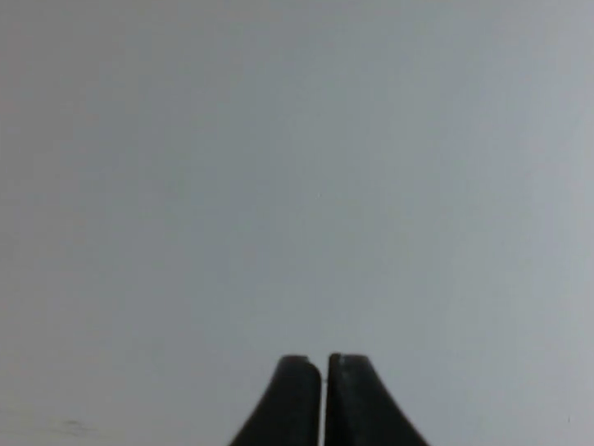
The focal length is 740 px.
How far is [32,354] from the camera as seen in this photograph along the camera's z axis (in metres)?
0.724

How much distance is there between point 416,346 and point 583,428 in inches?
7.33

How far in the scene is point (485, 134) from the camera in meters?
0.706

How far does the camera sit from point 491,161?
2.325 ft

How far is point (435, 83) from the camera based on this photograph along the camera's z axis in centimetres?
70.2

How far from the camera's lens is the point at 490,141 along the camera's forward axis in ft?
2.319

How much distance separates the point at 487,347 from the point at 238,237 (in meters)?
0.267

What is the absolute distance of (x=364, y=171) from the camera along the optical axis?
71.0 centimetres

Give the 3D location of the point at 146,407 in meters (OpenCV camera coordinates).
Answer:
(-0.147, 0.180, 0.727)

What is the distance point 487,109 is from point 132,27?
343 millimetres

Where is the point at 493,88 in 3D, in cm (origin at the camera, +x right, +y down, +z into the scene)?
(18.7, -12.9, 70.2)

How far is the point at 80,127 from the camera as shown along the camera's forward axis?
0.705 meters

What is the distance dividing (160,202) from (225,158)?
7.5cm

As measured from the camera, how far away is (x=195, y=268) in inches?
28.24

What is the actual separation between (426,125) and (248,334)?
0.266m

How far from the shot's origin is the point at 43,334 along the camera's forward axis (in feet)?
2.372

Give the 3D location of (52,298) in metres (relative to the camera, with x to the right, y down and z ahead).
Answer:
(-0.236, 0.073, 0.720)

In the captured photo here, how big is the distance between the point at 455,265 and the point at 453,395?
129 mm
